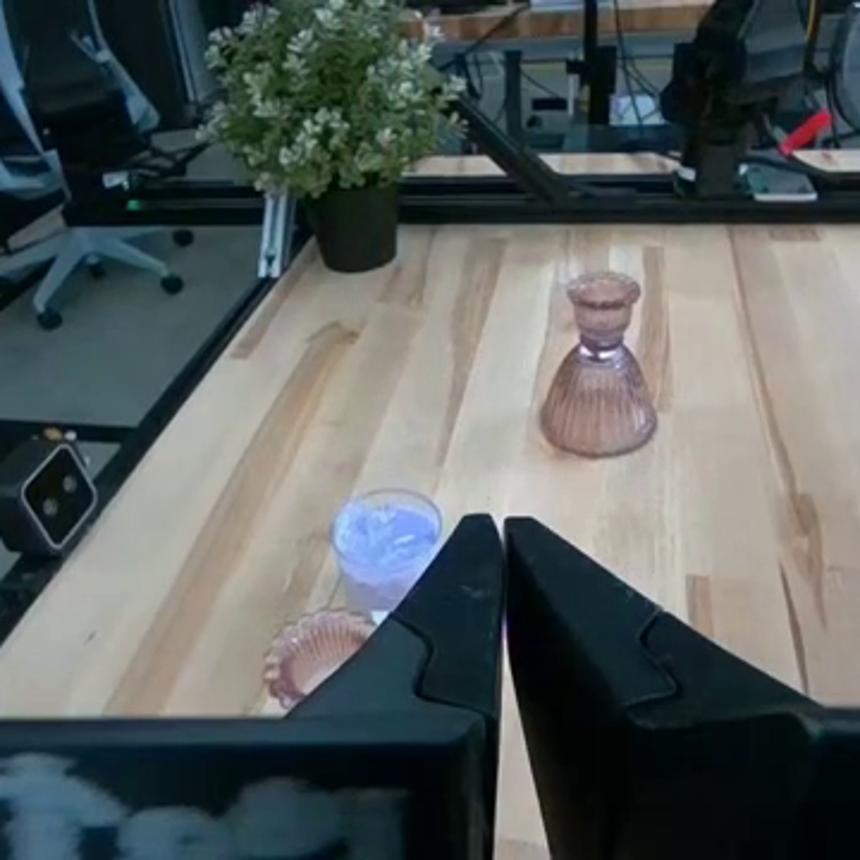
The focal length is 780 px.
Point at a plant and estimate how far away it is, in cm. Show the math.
Location: (330, 118)
Endpoints: (225, 97), (452, 97)
Size in pixels = 452 - 225 = 227 px
True size ≈ 16.5 cm
Depth = focal length · true size / size in pixels = 780 · 16.5 / 227 = 56.7 cm
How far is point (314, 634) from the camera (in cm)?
25.6
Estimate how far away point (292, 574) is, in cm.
39.4
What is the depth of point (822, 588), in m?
0.358
